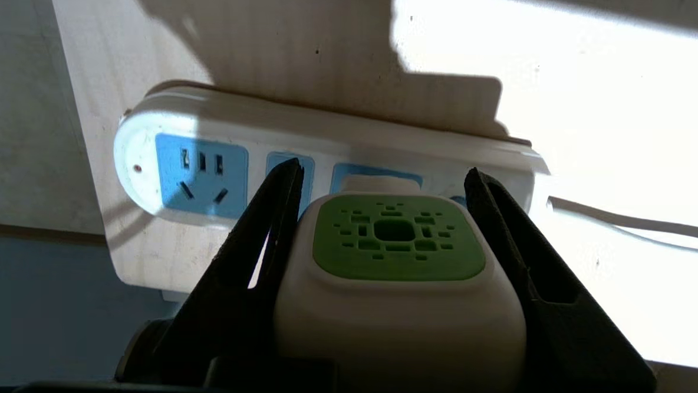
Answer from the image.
Query: Between the spot at column 648, row 249 and the spot at column 697, row 104, which is at greater depth? Answer in a sentence.
Result: My answer is the spot at column 648, row 249.
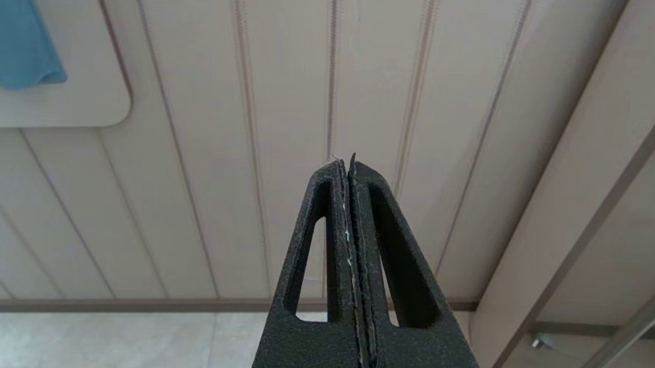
Query: Between the spot at column 249, row 244 and the wall panels at column 274, row 72, which is at greater depth? Answer in a sentence.
Result: My answer is the spot at column 249, row 244.
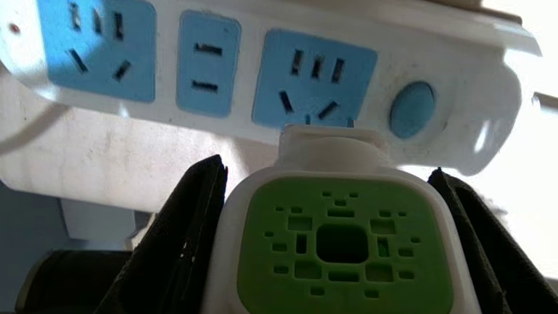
Query: Between the spot at column 259, row 217 and the white power strip at column 227, row 50, which is at greater depth? Answer in a sentence.
Result: My answer is the white power strip at column 227, row 50.
